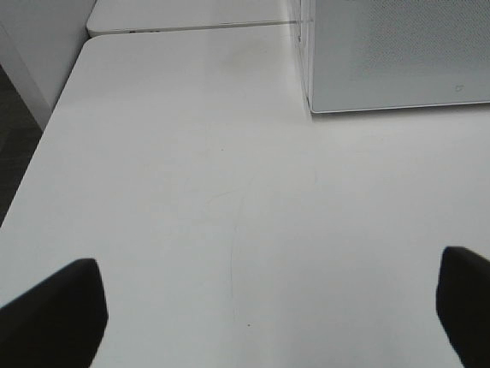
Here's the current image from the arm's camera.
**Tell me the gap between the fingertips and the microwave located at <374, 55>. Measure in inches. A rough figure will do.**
It measures 16 in.

